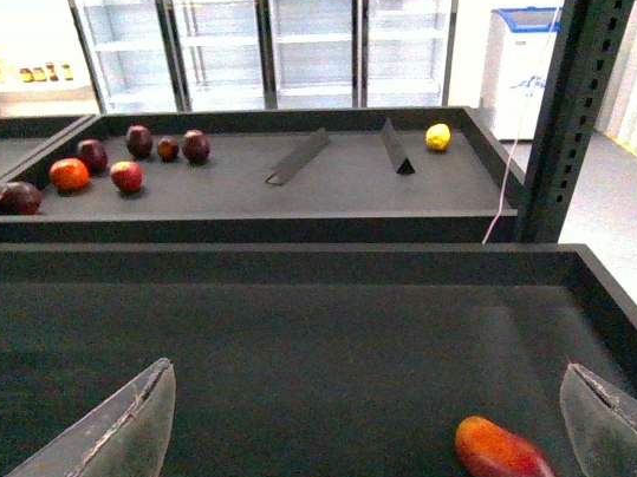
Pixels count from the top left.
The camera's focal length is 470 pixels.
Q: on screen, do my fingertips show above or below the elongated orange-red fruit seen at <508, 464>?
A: above
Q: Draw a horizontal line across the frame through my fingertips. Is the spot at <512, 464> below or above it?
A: below
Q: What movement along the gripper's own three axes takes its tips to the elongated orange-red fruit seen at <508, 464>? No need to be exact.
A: 17 cm to the right, then 33 cm down, then 24 cm forward
